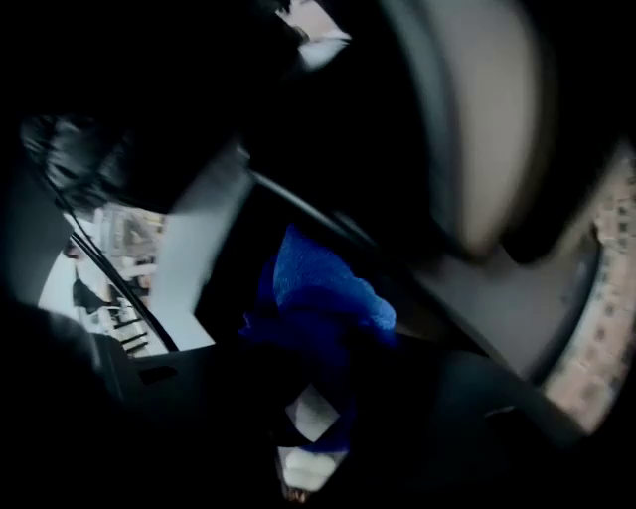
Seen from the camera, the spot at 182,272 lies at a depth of 0.167 meters.
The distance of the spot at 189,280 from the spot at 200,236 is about 0.067 meters.
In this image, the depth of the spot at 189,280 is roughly 0.165 meters.
